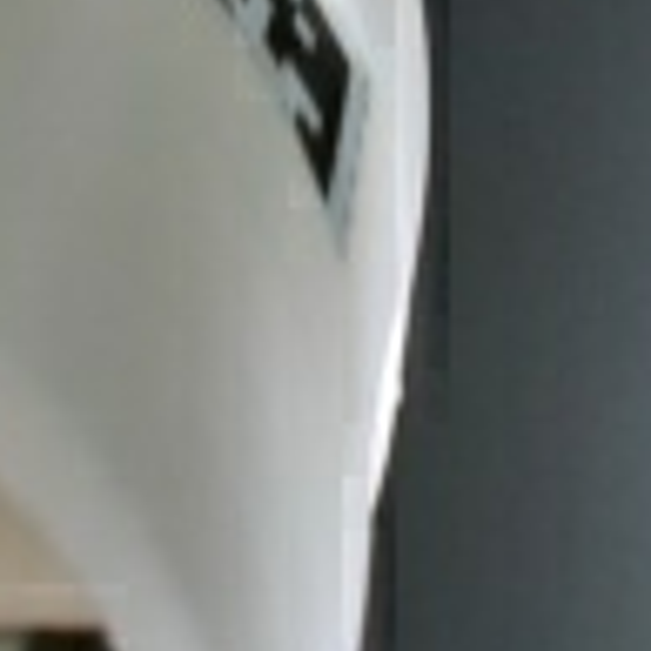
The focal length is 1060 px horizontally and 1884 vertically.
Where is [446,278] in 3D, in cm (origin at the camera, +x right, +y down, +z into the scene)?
(1.9, -0.4, 16.6)

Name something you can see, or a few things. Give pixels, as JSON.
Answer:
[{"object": "shade", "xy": [63, 144]}]

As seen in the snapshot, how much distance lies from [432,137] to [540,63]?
1.7 centimetres

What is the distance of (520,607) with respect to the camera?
179mm

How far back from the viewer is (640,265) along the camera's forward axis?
0.537 feet

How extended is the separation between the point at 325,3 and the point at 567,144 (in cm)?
5.9

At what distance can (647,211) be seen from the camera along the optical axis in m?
0.16

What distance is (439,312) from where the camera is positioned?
0.17 meters

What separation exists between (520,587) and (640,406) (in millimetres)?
26

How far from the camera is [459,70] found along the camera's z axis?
15.8 centimetres

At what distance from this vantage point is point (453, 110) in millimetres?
159

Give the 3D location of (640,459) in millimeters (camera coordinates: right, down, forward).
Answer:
(51, 12, 171)

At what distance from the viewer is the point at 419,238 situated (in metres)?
0.16

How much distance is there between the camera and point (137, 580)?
0.230 feet
